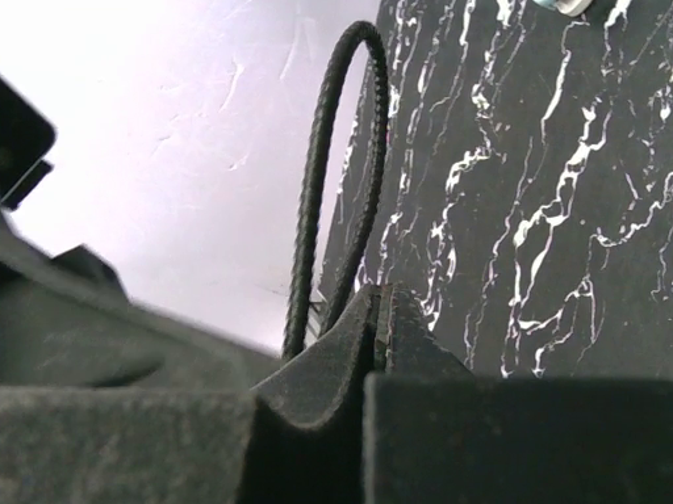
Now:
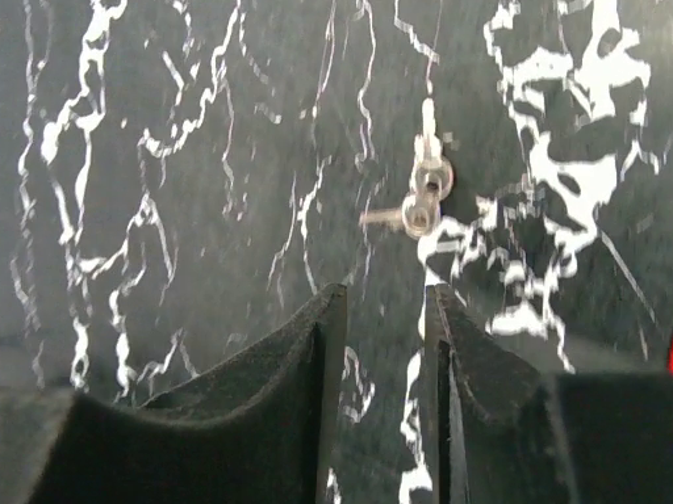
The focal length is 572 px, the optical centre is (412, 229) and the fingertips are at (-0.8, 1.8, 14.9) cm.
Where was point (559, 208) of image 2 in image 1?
out of view
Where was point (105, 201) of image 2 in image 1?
[553, 278]
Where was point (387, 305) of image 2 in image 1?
out of view
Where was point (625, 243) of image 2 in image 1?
out of view
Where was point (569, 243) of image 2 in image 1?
out of view
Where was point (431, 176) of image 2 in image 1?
out of view
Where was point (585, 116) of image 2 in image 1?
out of view
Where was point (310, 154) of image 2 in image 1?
out of view
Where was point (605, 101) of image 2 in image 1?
out of view
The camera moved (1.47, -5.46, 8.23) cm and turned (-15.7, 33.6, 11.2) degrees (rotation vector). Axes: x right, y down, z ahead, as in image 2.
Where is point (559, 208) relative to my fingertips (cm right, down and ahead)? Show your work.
Same point in image 1: out of view, so can't triangulate
Estimated depth ~ 18.2 cm
Right of the camera = (x - centre x) * depth / focal length = (559 - 412) * 18.2 / 572 = 4.7 cm
Down from the camera = (y - centre y) * depth / focal length = (208 - 229) * 18.2 / 572 = -0.7 cm
From the fingertips = (right, down, depth) - fingertips = (4.7, -0.7, 18.2) - (-0.8, 1.8, 14.9) = (5.5, -2.5, 3.3) cm
Between the fingers? no
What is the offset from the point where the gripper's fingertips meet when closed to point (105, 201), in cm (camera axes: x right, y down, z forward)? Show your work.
Same point in image 1: (553, 278)
Lens distortion: small
Without the rotation = (553, 278) rotated by (15.7, -33.6, -11.2) degrees = (197, 120)
Parallax in x = 197 - 105 = 92 px
Pixels from centre = 197 - 412 = -215 px
Depth = (focal length * move right - pixels from centre * move ahead) / parallax = (572 * 1.47 - (-215) * 8.23) / 92 = (840.84 - (-1769.45)) / 92 = 2610.29 / 92 = 28.4 cm
Right of the camera ~ -15.4 cm
Down from the camera ~ -1.4 cm
From the fingertips = (right, down, depth) - fingertips = (-15.4, -1.4, 28.4) - (-0.8, 1.8, 14.9) = (-14.6, -3.2, 13.5) cm
Between the fingers? no
